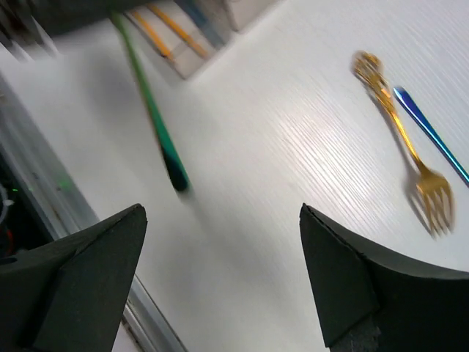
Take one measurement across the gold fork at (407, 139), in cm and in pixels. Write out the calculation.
Physical size: about 19.9 cm
Edges: (366, 53), (449, 229)
Size in pixels = sqrt((449 - 366)^2 + (229 - 53)^2) = 195 px
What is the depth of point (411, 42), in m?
0.294
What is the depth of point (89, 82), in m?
0.344
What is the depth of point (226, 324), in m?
0.315
